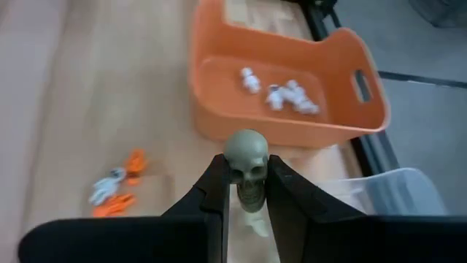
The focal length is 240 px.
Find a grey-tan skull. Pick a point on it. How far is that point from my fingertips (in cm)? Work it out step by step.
Where the fingertips would meet: at (254, 170), depth ≈ 10.9 cm
Grey-tan skull: at (245, 150), depth ≈ 9.7 cm
Forward = object depth − fingertip depth = 9.7 − 10.9 = -1.2 cm
Right of the fingertips ≈ -0.5 cm
Down from the fingertips ≈ -1.0 cm
Total distance = √(forward² + right² + down²) = √((-1.2)² + (-0.5)² + (-1.0)²) = 1.6 cm
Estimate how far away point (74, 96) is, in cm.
24.3
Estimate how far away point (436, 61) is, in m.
2.157
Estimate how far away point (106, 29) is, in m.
0.290
